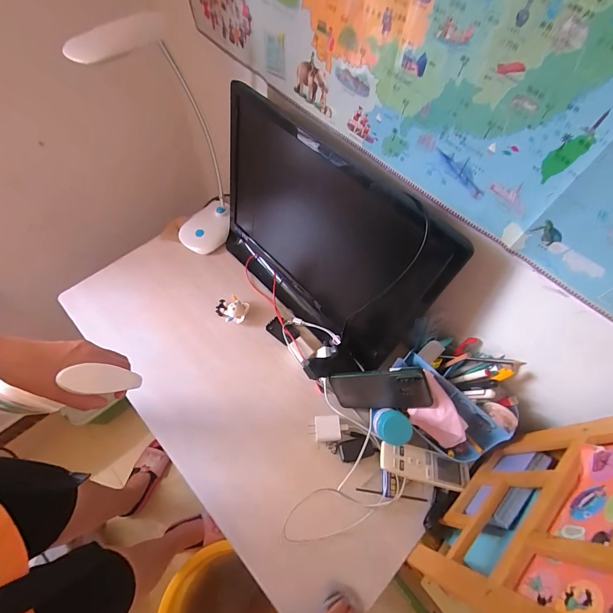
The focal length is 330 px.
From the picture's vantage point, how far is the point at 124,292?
688mm

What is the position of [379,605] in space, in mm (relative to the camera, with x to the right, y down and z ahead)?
(244, 993, 1091)

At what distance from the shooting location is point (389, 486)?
1.752 ft

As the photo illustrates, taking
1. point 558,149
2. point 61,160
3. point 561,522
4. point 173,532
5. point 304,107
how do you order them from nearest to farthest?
point 558,149 < point 561,522 < point 304,107 < point 61,160 < point 173,532

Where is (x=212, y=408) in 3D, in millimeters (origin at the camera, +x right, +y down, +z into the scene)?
(-172, 185, 599)

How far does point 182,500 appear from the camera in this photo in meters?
1.242

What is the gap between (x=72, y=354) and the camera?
37.6 centimetres

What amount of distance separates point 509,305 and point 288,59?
0.436 meters

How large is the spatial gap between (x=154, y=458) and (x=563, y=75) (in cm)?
132.8

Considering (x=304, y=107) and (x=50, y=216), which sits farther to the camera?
(x=50, y=216)

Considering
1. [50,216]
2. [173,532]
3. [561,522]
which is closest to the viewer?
[561,522]

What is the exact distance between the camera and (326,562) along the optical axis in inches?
19.37

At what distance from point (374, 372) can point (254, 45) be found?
51.1 centimetres

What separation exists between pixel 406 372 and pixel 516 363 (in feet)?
0.520

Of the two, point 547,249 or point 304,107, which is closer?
point 547,249

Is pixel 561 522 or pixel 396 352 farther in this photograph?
pixel 396 352

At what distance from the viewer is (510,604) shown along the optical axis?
0.287 metres

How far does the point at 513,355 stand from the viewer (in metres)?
0.484

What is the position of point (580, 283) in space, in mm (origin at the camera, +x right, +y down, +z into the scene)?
(288, -24, 344)

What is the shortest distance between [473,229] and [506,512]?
14.65 inches

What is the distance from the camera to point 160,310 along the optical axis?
0.678 metres

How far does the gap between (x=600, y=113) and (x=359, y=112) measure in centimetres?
24.4

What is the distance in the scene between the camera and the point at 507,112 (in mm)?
304
